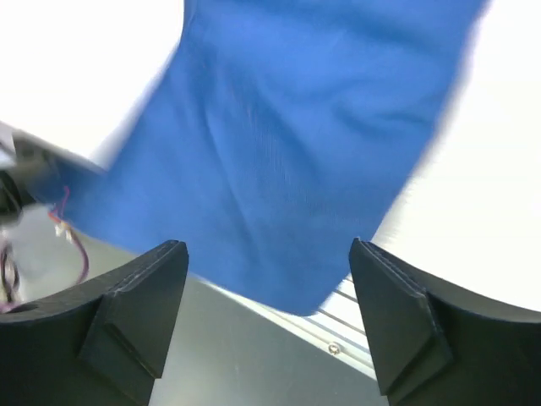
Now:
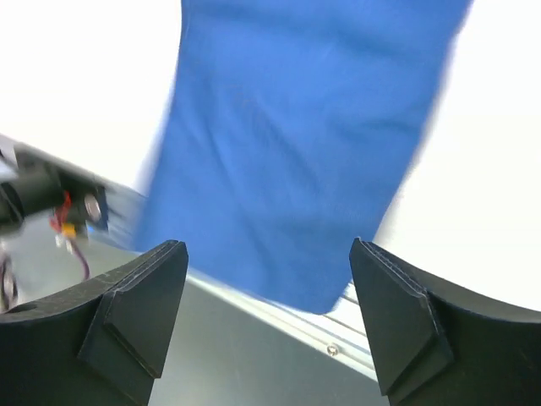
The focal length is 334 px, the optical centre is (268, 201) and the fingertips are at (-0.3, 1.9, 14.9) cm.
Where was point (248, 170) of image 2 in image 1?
[245, 161]
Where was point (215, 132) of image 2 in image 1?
[212, 119]
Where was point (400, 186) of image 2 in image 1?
[406, 184]
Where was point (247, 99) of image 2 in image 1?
[247, 87]
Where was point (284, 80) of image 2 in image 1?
[287, 68]
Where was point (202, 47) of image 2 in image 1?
[203, 33]
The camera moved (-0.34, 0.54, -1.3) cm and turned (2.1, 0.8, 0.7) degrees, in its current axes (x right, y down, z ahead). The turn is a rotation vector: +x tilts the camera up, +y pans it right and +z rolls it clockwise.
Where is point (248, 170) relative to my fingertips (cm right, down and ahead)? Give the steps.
Match in image 1: (245, 161)
Lens distortion: small
Corrected for the turn = (245, 161) rotated by (-2.1, -0.8, -0.7) degrees = (240, 174)
Shift in x = 240 - 248 = -8 px, too small to triangulate
Estimated depth: about 29.1 cm
Right of the camera = (x - centre x) * depth / focal length = (248 - 268) * 29.1 / 334 = -1.7 cm
Down from the camera = (y - centre y) * depth / focal length = (170 - 201) * 29.1 / 334 = -2.7 cm
From the fingertips = (right, down, depth) - fingertips = (-1.7, -2.7, 29.1) - (-0.3, 1.9, 14.9) = (-1.4, -4.6, 14.2) cm
Between the fingers? no
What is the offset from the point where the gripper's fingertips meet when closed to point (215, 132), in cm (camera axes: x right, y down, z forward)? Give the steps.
Match in image 1: (212, 119)
Lens distortion: small
Corrected for the turn = (212, 119) rotated by (-2.1, -0.8, -0.7) degrees = (207, 132)
Shift in x = 207 - 215 = -8 px, too small to triangulate
Estimated depth: about 29.7 cm
Right of the camera = (x - centre x) * depth / focal length = (215 - 268) * 29.7 / 334 = -4.7 cm
Down from the camera = (y - centre y) * depth / focal length = (132 - 201) * 29.7 / 334 = -6.1 cm
From the fingertips = (right, down, depth) - fingertips = (-4.7, -6.1, 29.7) - (-0.3, 1.9, 14.9) = (-4.4, -8.0, 14.8) cm
Between the fingers? no
